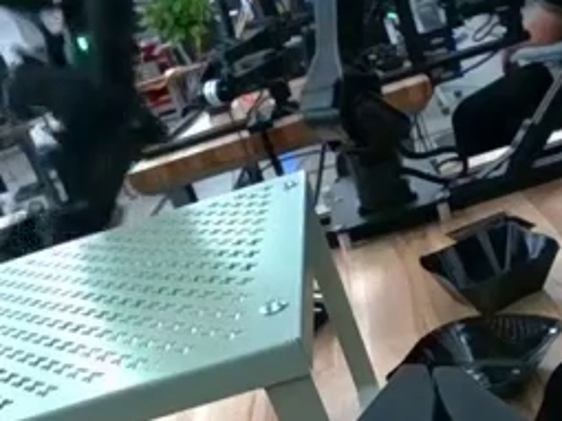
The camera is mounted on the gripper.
**Question:** What's the camera depth reading for the spot at pixel (93, 122)? Answer in mm.
**Answer:** 579

**Question:** distance from the spot at pixel (446, 342) to the spot at pixel (124, 375)? Answer in mm.
**Answer:** 262

**Question:** Find the depth of the spot at pixel (331, 228). Answer in mm.
**Answer:** 790

**Question:** Distance of the spot at pixel (71, 20) from the lens? Answer in mm.
**Answer:** 587

**Question:** Estimate depth: the spot at pixel (289, 375). Answer in mm.
**Answer:** 230

**Question:** Which sits in front relative to the camera, the spot at pixel (446, 342) or the spot at pixel (124, 375)?
**Answer:** spot at pixel (124, 375)

**Question:** Estimate the distance that separates the spot at pixel (331, 228) and the spot at pixel (402, 217). Answer in mm.
**Answer:** 81

